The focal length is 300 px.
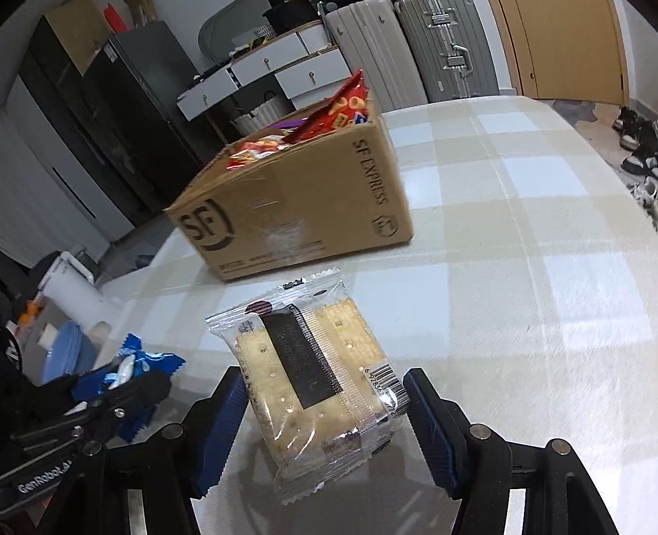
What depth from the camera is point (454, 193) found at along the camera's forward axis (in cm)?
28.3

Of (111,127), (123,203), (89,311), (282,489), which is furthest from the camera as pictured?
(123,203)

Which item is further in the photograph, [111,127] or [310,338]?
[111,127]

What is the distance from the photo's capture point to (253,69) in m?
1.32

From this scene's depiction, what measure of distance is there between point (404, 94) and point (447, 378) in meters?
1.51

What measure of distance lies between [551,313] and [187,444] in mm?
216

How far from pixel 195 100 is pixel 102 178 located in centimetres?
154.6

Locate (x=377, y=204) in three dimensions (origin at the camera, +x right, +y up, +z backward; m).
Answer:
(0.038, 0.050, -0.232)

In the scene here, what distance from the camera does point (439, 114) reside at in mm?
438

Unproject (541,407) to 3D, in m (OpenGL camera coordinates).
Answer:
(0.127, -0.078, -0.127)

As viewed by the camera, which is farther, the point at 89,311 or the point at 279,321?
the point at 89,311

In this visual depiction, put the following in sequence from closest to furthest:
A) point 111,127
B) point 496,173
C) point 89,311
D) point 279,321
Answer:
point 279,321, point 496,173, point 89,311, point 111,127

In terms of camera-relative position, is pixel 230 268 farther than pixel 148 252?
No

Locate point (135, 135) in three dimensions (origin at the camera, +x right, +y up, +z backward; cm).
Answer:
(-145.5, 105.6, -176.0)

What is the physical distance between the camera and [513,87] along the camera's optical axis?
145.1 cm

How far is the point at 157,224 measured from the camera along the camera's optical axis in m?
2.36

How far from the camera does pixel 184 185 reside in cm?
207.4

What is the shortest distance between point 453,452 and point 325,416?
2.01 inches

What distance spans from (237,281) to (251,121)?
159.8 cm

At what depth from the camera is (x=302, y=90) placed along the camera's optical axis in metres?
1.40

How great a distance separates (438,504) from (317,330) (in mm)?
120

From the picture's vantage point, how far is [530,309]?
171 mm

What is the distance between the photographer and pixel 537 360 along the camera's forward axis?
0.15 m
